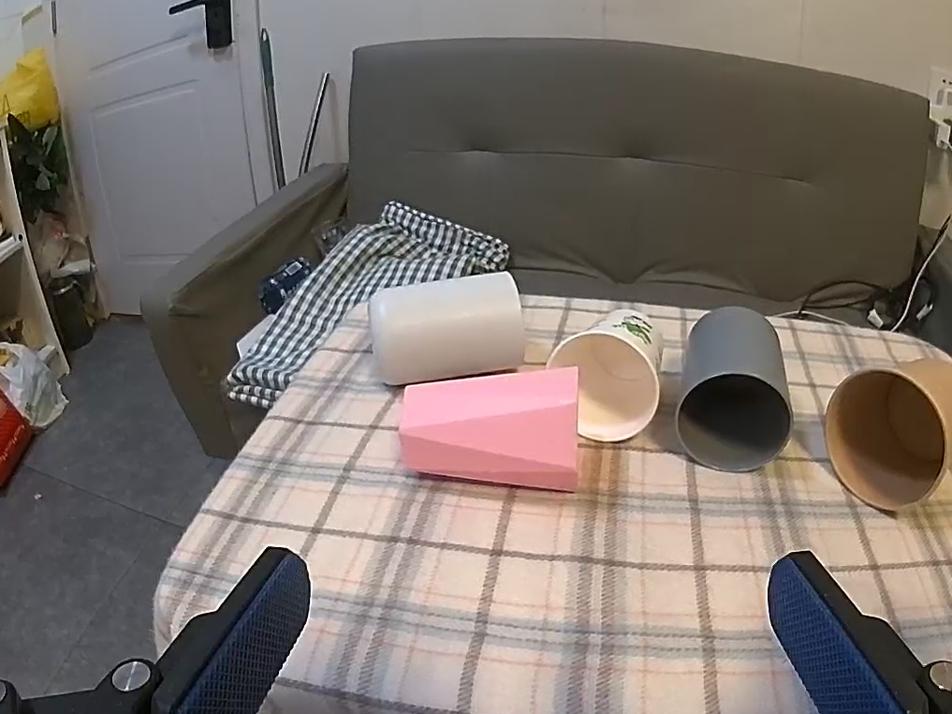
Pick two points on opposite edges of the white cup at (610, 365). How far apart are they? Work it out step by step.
Real size ~ 7.2 cm
Edge pixels: (591, 326), (641, 430)
Size in the image = sqrt((641 - 591)**2 + (430 - 326)**2) = 115 px
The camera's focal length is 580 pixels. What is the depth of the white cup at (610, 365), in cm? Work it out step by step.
Distance from the camera = focal length * real size / size in the image = 580 * 7.2 / 115 = 36.3 cm
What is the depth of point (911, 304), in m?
0.923
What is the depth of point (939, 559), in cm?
26.8
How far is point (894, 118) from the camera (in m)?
0.831
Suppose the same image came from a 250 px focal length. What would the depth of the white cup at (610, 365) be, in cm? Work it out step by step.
Distance from the camera = focal length * real size / size in the image = 250 * 7.2 / 115 = 15.7 cm
